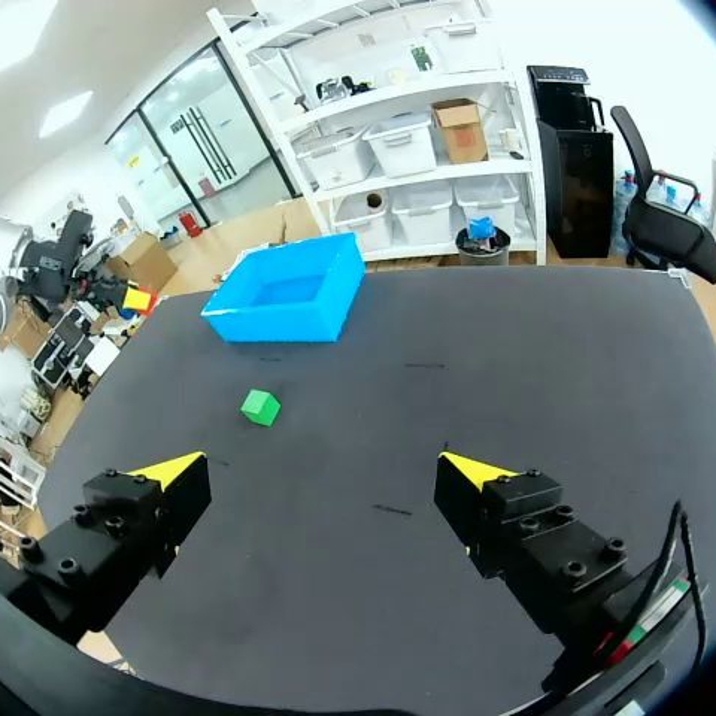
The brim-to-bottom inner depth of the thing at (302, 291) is 6.8 cm.
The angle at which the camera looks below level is 46 deg.
